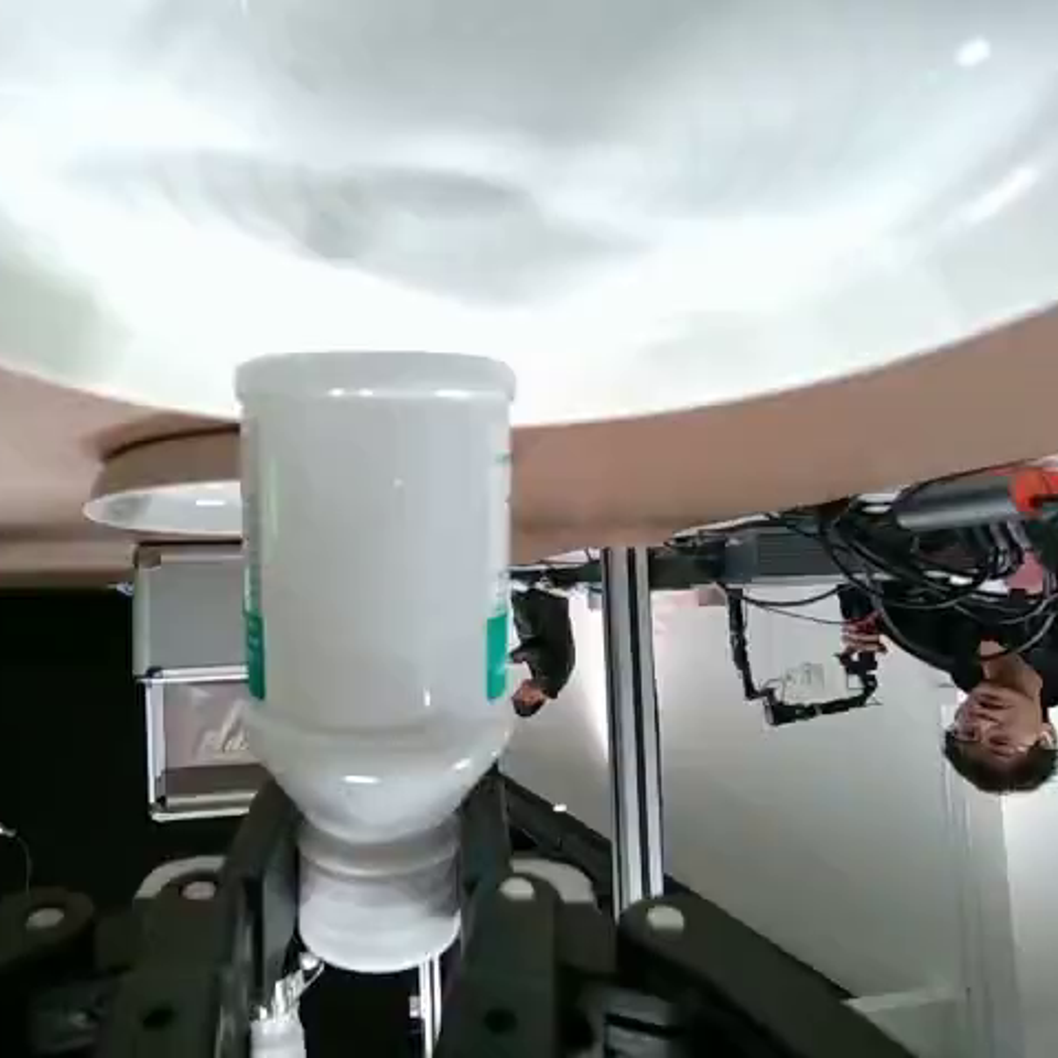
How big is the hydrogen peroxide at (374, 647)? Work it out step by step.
True span: about 9.8 cm
Opposite edges: (374, 353), (374, 973)
Span in pixels = 973 - 353 = 620 px
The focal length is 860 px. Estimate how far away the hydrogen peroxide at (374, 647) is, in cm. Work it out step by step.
Depth = focal length * true span / span in pixels = 860 * 9.8 / 620 = 13.6 cm
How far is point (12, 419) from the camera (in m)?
0.283
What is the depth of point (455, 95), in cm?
10.9
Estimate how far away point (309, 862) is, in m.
0.138
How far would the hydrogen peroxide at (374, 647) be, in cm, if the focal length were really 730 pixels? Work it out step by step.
Depth = focal length * true span / span in pixels = 730 * 9.8 / 620 = 11.5 cm
